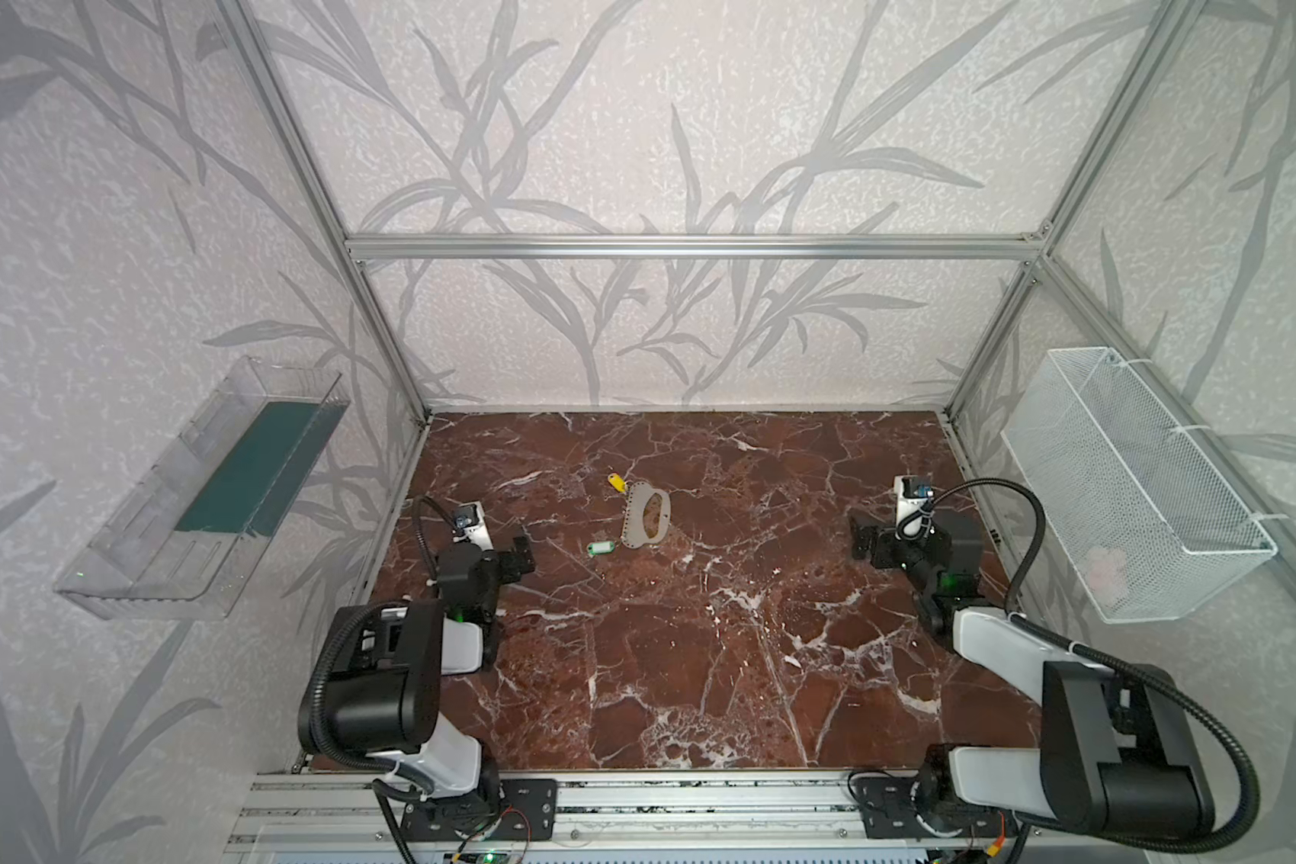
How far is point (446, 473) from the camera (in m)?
1.129
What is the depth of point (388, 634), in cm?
53.5
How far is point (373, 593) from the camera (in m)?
0.966
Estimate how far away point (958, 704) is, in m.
0.857
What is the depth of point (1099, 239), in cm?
87.6
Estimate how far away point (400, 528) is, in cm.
104.4
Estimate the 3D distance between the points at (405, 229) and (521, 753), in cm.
85.7
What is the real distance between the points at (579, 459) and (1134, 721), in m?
0.916
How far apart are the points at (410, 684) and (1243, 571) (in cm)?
87.5
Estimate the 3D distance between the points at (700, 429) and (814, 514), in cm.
30.1
